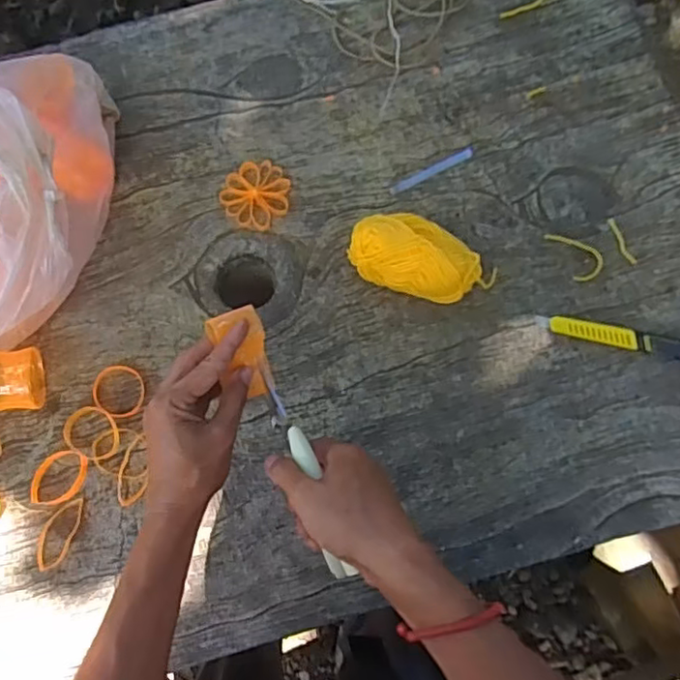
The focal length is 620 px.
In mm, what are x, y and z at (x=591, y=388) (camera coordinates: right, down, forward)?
(217, 48, 602)

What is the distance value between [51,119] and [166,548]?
0.39 meters

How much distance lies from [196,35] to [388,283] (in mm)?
325

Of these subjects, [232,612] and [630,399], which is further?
[630,399]

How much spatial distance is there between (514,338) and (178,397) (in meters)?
0.33

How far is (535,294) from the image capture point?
2.018 ft

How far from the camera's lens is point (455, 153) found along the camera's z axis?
640mm

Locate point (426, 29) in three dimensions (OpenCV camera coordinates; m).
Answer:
(0.075, -0.302, 0.661)

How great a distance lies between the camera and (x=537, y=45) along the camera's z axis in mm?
680

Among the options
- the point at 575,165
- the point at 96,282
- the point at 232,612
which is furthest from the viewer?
the point at 575,165

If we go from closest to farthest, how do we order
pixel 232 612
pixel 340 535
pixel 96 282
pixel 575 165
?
pixel 340 535
pixel 232 612
pixel 96 282
pixel 575 165

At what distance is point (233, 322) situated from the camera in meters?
0.44

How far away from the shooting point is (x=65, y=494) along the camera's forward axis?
1.633ft

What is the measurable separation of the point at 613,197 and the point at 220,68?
39.9cm

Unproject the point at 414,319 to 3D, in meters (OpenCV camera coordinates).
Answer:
(0.062, -0.015, 0.596)

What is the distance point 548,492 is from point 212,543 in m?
0.30

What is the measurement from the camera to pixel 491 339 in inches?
23.53

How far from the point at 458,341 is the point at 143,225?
0.32 meters

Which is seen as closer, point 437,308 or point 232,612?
point 232,612

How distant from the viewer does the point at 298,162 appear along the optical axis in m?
0.62

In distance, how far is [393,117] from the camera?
640mm

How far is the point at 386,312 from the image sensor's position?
592mm
